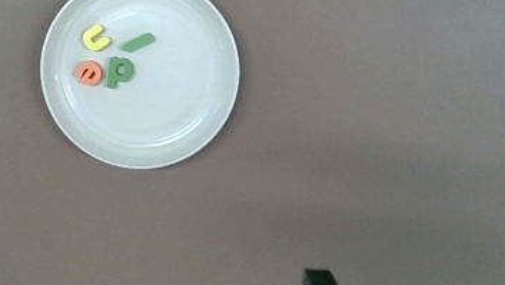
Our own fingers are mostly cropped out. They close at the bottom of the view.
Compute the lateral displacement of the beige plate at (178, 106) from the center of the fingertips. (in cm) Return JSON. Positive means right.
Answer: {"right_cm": 1.2}
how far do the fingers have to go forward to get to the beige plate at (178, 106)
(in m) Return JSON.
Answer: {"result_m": 0.417}
